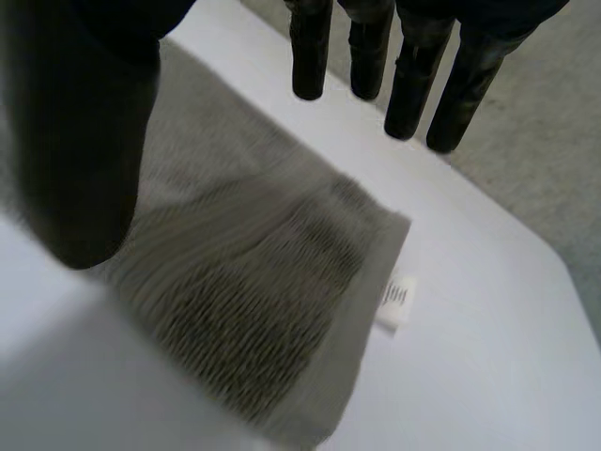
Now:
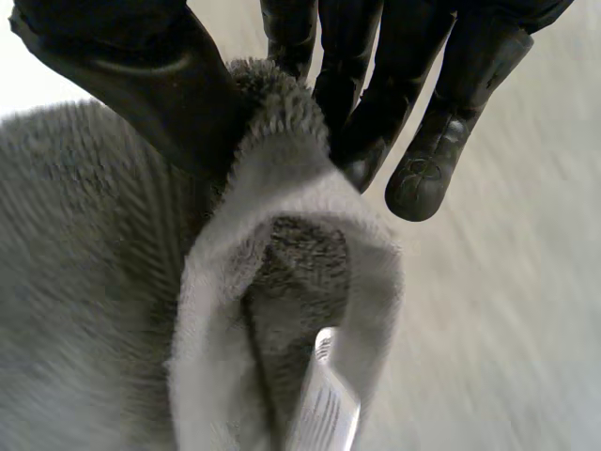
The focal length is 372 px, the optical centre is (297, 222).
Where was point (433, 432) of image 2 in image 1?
[571, 311]
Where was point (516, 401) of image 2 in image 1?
out of view
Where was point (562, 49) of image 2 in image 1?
out of view
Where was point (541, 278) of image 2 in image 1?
out of view
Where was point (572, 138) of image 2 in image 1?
out of view
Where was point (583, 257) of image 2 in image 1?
out of view
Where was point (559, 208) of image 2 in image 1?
out of view
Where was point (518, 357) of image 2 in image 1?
out of view
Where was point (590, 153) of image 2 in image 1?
out of view
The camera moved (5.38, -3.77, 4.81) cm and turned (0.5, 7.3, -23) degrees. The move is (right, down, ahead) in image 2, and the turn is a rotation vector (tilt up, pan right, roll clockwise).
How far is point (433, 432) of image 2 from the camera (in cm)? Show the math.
Same point in image 1: (571, 311)
Lens distortion: small
Corrected for the turn = (571, 311) rotated by (-0.5, -7.3, 23) degrees = (454, 392)
Disparity in y = 392 - 432 = -40 px
Pixels from centre = 392 - 222 = 170 px
Depth = (focal length × move down - pixels from centre × move ahead) / disparity = (372 × (-3.77) - 170 × 4.81) / (-40) = (-1402.44 - 817.7) / (-40) = -2220.14 / (-40) = 55.5 cm
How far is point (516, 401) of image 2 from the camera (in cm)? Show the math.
Same point in image 1: out of view, so can't triangulate
Estimated depth ≈ 52.4 cm
